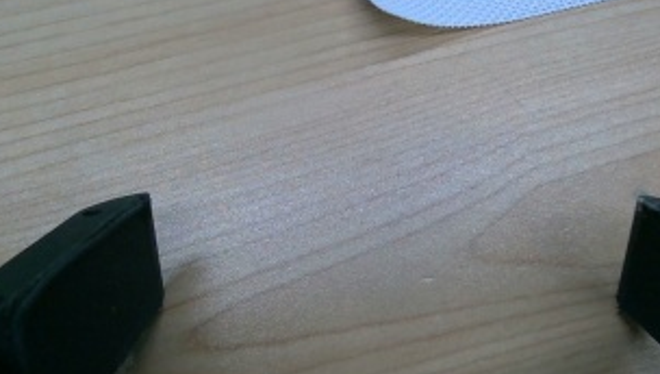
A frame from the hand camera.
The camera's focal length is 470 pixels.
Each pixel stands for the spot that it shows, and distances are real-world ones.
How far is it from pixel (487, 118) over to pixel (265, 94)? Roughly is fine. Write numbers in words. -> Five centimetres.
Which is at a greater distance from the camera, pixel (137, 55) or pixel (613, 233)? -> Pixel (137, 55).
Could you tell me how far apart pixel (556, 83) and pixel (613, 233) really are? Roughly is fine. Write numbers in words. -> Four centimetres.
Where along the depth axis is pixel (556, 83), counting from the camera? Roughly is fine. Write numbers in words. -> Twelve centimetres.
Length of the straight line joining pixel (137, 55) and pixel (33, 172)? Roughly is fine. Write numbers in words. -> Four centimetres.
is the camera less than 19 centimetres away from pixel (33, 172) -> Yes.
What's the range from the camera to pixel (118, 96)? Roughly is fine. Write numbers in words. -> Twelve centimetres.
